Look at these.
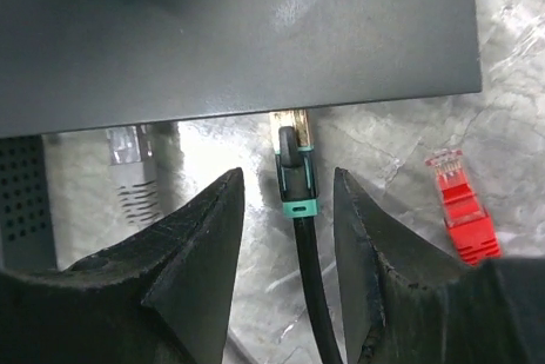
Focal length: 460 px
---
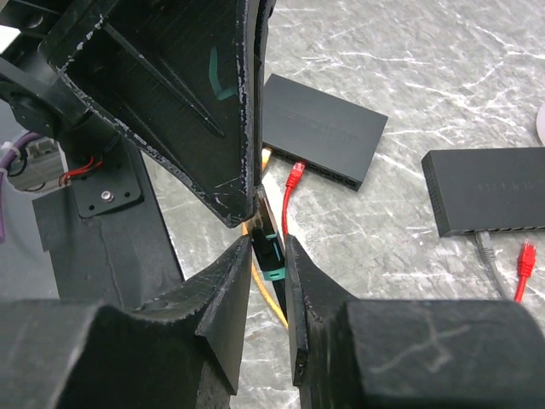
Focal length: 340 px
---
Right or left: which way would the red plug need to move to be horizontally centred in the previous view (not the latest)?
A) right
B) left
B

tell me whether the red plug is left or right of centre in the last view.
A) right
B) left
A

